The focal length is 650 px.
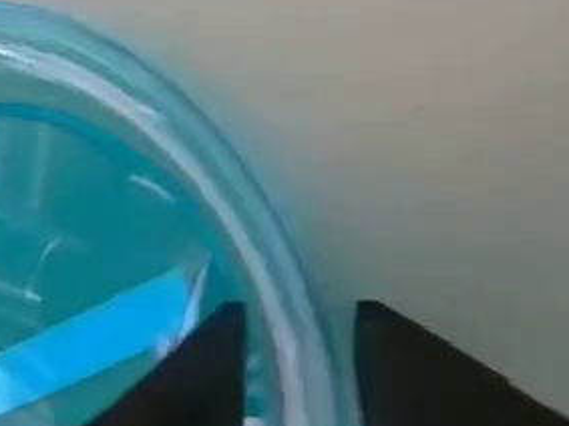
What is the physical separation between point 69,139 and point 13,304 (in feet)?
0.127

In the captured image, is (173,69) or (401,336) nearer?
(401,336)

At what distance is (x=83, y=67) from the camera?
13.1cm

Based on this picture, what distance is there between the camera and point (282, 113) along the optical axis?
130mm

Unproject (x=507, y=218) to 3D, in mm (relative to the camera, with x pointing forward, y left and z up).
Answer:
(119, -40, -1)

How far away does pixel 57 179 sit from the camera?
135 mm

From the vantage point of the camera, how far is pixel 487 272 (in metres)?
0.121

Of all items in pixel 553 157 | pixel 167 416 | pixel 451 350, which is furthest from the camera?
pixel 553 157

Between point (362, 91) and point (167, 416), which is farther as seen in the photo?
point (362, 91)

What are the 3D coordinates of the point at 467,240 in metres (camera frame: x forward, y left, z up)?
(0.121, -0.033, -0.005)

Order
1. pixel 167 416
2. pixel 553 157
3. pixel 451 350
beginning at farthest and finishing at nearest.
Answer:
pixel 553 157
pixel 451 350
pixel 167 416

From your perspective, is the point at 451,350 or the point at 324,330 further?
the point at 324,330

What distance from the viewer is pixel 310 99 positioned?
0.420 ft

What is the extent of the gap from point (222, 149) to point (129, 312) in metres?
0.038

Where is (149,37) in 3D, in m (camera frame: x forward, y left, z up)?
(0.137, 0.029, 0.037)

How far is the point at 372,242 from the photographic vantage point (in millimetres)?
126

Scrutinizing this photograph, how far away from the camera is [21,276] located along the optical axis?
13.8 cm

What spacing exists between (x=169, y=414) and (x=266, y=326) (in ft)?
0.196

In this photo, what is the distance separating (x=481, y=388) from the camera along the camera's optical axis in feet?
0.244

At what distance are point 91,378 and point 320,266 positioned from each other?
0.054 m

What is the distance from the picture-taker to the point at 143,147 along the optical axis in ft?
0.423

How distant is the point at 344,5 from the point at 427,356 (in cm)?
7.2

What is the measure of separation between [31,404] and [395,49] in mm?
105
